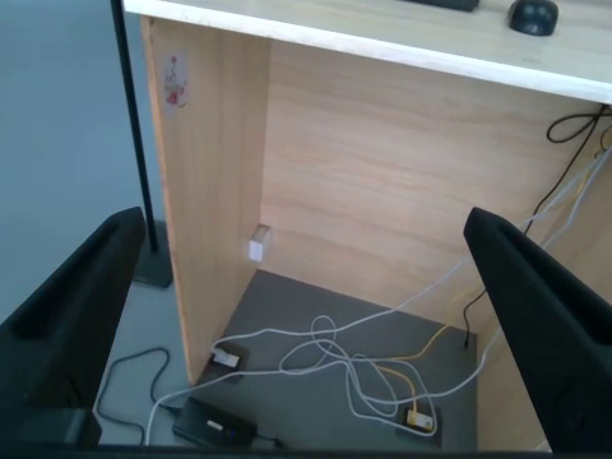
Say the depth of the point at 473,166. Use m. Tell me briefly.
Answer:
The point at 473,166 is at a depth of 1.09 m.
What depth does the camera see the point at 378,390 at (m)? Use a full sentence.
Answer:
Looking through the camera, the point at 378,390 is about 1.25 m away.
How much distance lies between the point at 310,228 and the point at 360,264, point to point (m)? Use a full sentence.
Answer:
The segment joining the point at 310,228 and the point at 360,264 has a length of 0.20 m.
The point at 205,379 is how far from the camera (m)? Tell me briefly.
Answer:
The point at 205,379 is at a depth of 1.23 m.
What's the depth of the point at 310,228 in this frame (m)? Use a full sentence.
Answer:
In this image, the depth of the point at 310,228 is roughly 1.34 m.
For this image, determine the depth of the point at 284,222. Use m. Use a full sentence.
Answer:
The distance from the camera to the point at 284,222 is 1.35 m.
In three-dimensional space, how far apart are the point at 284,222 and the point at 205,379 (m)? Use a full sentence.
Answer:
The actual distance between the point at 284,222 and the point at 205,379 is close to 0.53 m.
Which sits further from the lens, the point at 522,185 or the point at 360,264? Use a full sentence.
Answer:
Between the point at 360,264 and the point at 522,185, the greater distance from the camera belongs to the point at 360,264.
